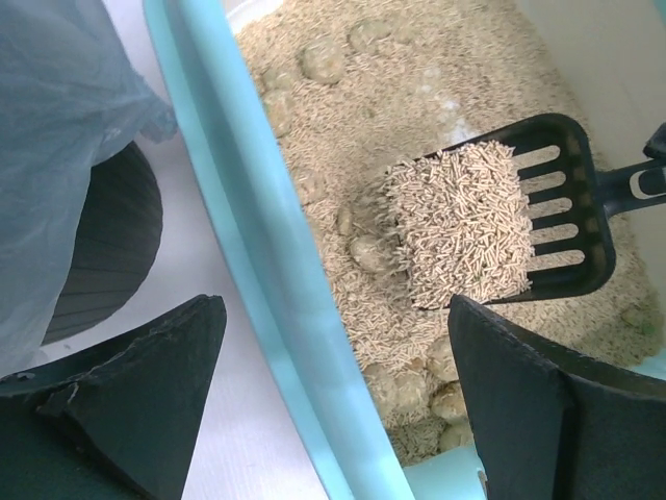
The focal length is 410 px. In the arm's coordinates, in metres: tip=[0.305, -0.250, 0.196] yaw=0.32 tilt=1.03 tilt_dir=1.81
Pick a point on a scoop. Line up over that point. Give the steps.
Scoop: pixel (599, 195)
Going straight down, the gripper lands at: (324, 305)
Offset right in the image ~ 0.143 m
Offset up in the image ~ 0.058 m
Image right, in the arm's axes = (cos(yaw), sin(yaw)) = (cos(0.32), sin(0.32)) = (0.949, 0.315)
Image up, in the arm's axes = (-sin(yaw), cos(yaw)) = (-0.315, 0.949)
Move = offset right * image right + offset up * image up = 0.143 * (0.949, 0.315) + 0.058 * (-0.315, 0.949) = (0.117, 0.100) m
Goal = tip + move = (0.305, -0.250) + (0.117, 0.100) = (0.422, -0.150) m
Length of the move = sqrt(0.117**2 + 0.100**2) = 0.154 m
Lined up already (within 0.02 m)? 0.154 >= 0.02, so no
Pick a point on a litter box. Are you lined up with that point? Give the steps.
Litter box: pixel (257, 219)
Going straight down, the gripper lands at: (324, 305)
Offset right in the image ~ -0.031 m
Offset up in the image ~ 0.040 m
Image right, in the arm's axes = (cos(yaw), sin(yaw)) = (cos(0.32), sin(0.32)) = (0.949, 0.315)
Image up, in the arm's axes = (-sin(yaw), cos(yaw)) = (-0.315, 0.949)
Move = offset right * image right + offset up * image up = -0.031 * (0.949, 0.315) + 0.040 * (-0.315, 0.949) = (-0.042, 0.028) m
Goal = tip + move = (0.305, -0.250) + (-0.042, 0.028) = (0.263, -0.222) m
Length of the move = sqrt((-0.042)**2 + 0.028**2) = 0.050 m
Lined up (within 0.02 m)? 0.050 >= 0.02, so no
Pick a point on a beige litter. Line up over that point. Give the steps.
Beige litter: pixel (459, 65)
Going straight down, the gripper lands at: (324, 305)
Offset right in the image ~ 0.123 m
Offset up in the image ~ 0.202 m
Image right, in the arm's axes = (cos(yaw), sin(yaw)) = (cos(0.32), sin(0.32)) = (0.949, 0.315)
Image up, in the arm's axes = (-sin(yaw), cos(yaw)) = (-0.315, 0.949)
Move = offset right * image right + offset up * image up = 0.123 * (0.949, 0.315) + 0.202 * (-0.315, 0.949) = (0.053, 0.230) m
Goal = tip + move = (0.305, -0.250) + (0.053, 0.230) = (0.358, -0.020) m
Length of the move = sqrt(0.053**2 + 0.230**2) = 0.236 m
Lined up already (within 0.02 m)? 0.236 >= 0.02, so no
